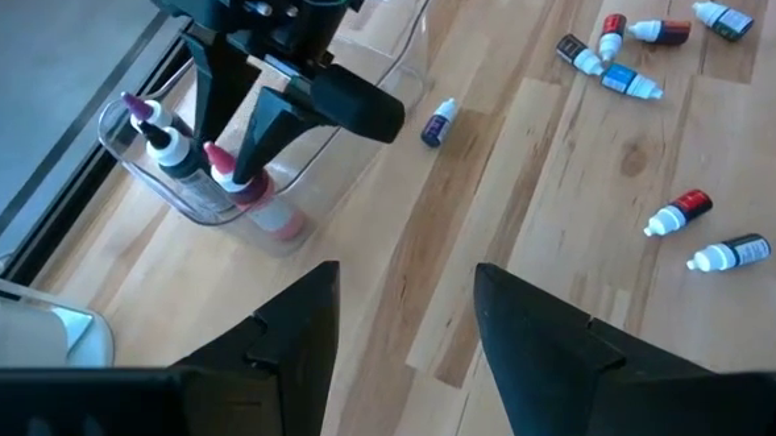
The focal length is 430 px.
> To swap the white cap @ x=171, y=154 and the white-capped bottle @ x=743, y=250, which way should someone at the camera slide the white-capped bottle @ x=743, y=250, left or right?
Left.
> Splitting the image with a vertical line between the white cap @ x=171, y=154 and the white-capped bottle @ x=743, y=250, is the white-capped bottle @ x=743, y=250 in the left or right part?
Right.
